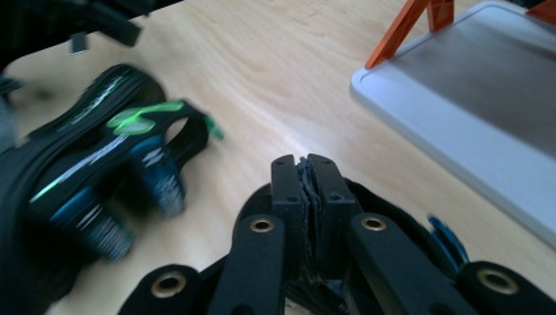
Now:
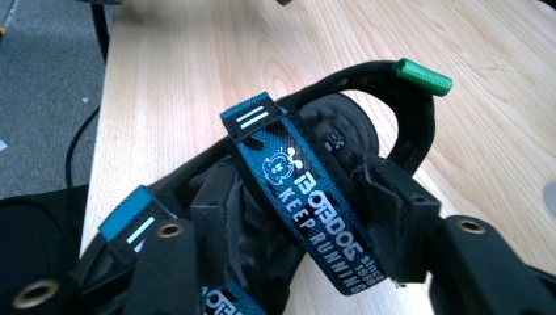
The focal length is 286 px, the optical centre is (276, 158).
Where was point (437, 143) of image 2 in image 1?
[267, 84]
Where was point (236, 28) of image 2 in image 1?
hidden
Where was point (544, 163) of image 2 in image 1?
[351, 67]
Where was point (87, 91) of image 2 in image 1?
hidden
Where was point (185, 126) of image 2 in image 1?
hidden
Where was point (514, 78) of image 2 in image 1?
[330, 14]
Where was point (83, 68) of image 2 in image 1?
hidden
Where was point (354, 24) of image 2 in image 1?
[199, 26]
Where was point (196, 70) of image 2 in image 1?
hidden
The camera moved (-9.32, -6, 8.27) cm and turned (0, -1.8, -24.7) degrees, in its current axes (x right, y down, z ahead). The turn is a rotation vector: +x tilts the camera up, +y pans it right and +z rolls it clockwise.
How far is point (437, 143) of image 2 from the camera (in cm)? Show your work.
In image 1: (267, 84)
Lens distortion: small
With the camera's turn undone = (267, 84) rotated by (0, 1.8, 24.7) degrees = (307, 89)
Parallax in x = 307 - 437 = -130 px
Pixels from centre = 307 - 276 = 31 px
Depth = (focal length · move right - pixels from centre · move ahead) / parallax = (286 · (-9.32) - 31 · 8.27) / (-130) = (-2665.52 - 256.37) / (-130) = -2921.89 / (-130) = 22.5 cm
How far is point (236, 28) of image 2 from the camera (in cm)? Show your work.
In image 1: hidden, so can't triangulate
Depth by eye ≈ 26.6 cm
